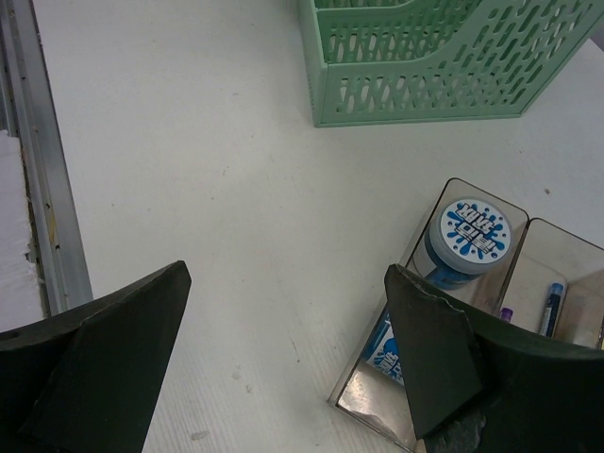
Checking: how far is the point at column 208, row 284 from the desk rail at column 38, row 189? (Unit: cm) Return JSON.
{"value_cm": 21.9}

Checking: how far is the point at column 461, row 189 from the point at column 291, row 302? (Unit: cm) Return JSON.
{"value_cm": 19.9}

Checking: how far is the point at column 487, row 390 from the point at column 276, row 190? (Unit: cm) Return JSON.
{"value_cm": 33.8}

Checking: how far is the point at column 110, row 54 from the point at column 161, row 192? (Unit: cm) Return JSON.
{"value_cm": 22.2}

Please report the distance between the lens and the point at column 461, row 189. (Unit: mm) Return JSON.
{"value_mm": 361}

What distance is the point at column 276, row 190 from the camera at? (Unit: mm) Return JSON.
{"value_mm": 395}

